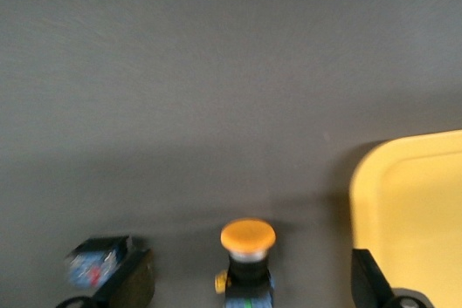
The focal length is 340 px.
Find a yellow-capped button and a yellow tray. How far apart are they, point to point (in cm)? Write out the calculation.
Yellow-capped button: at (249, 236), depth ≈ 23.6 cm
Yellow tray: at (449, 205), depth ≈ 25.2 cm
Difference in the image plane ≈ 15.0 cm
Depth difference = 25.2 - 23.6 = 1.6 cm
Total distance = √(difference in the image plane² + depth difference²) = √(15.0² + 1.6²) = 15.1 cm
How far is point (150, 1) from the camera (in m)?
0.228
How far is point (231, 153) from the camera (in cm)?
24.9
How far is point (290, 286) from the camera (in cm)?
27.1
